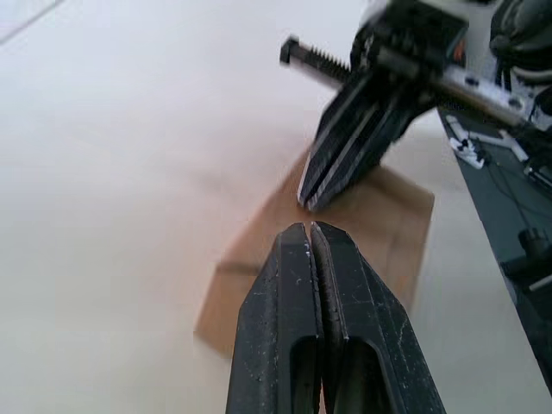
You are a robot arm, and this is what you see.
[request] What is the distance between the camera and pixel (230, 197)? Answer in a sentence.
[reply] The depth of pixel (230, 197) is 207 mm.
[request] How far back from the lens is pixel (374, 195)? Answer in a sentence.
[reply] The camera's distance to pixel (374, 195) comes out to 137 mm.
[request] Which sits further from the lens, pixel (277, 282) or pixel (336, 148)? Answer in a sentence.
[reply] Between pixel (336, 148) and pixel (277, 282), the more distant from the lens is pixel (336, 148).
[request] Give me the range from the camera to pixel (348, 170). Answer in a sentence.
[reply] Pixel (348, 170) appears at a camera distance of 130 mm.
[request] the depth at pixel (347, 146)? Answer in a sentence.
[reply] Pixel (347, 146) appears at a camera distance of 131 mm.
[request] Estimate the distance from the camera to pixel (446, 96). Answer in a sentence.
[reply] Pixel (446, 96) sits 144 mm from the camera.
